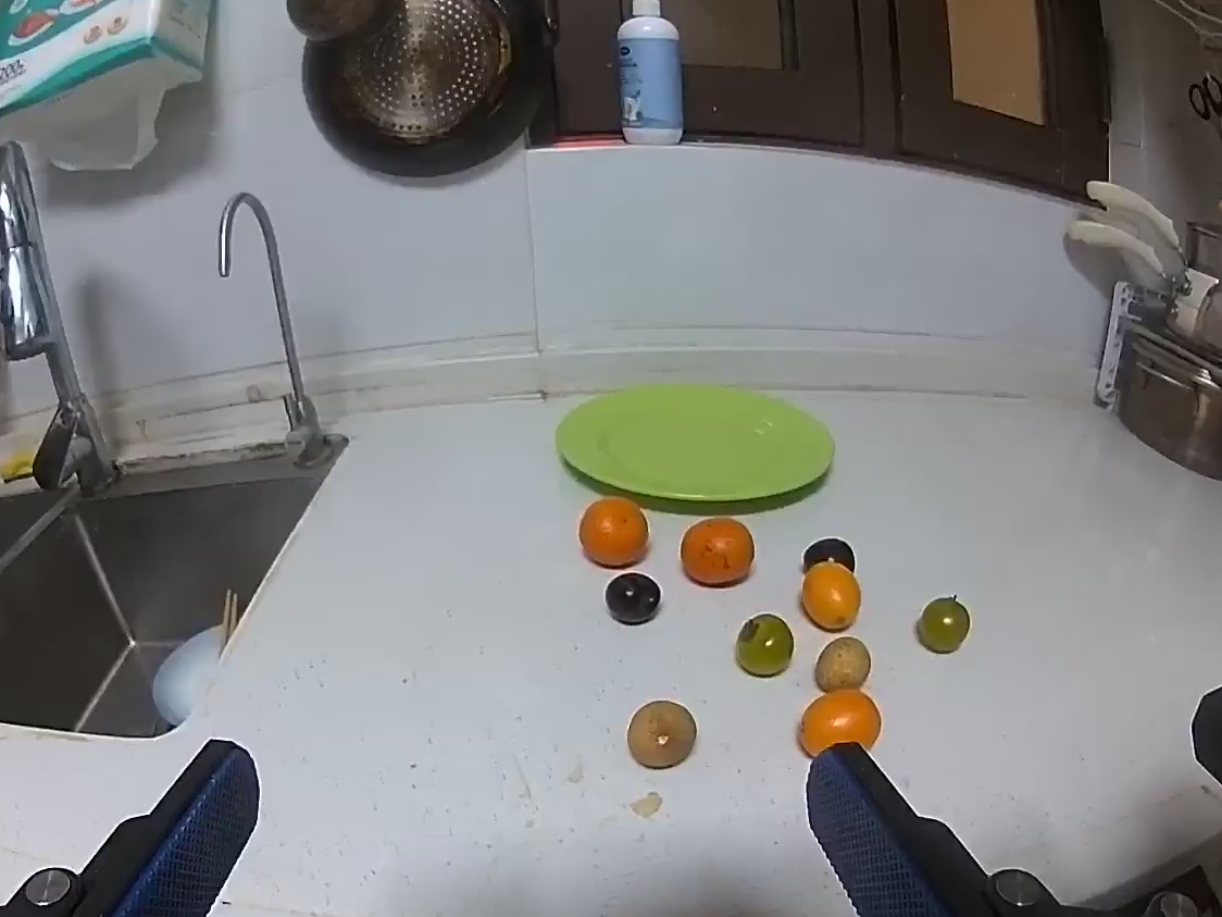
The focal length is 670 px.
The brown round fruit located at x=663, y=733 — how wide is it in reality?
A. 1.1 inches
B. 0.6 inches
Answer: A.
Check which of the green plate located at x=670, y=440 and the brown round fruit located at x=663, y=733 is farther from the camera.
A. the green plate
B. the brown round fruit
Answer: A.
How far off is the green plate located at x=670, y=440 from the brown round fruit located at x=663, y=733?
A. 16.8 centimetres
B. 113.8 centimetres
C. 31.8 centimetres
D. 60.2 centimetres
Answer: C.
